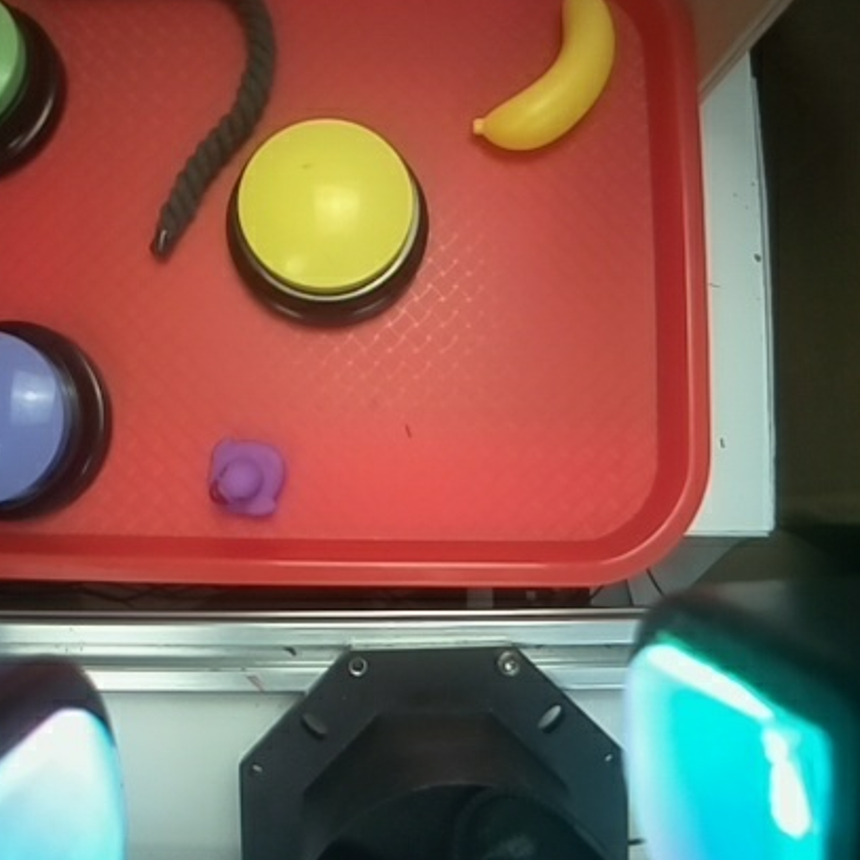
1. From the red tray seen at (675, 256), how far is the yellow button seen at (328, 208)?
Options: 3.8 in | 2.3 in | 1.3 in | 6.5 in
6.5 in
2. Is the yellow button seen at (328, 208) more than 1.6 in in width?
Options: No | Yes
Yes
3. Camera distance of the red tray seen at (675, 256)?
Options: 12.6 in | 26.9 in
12.6 in
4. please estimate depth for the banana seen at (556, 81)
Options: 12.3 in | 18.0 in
12.3 in
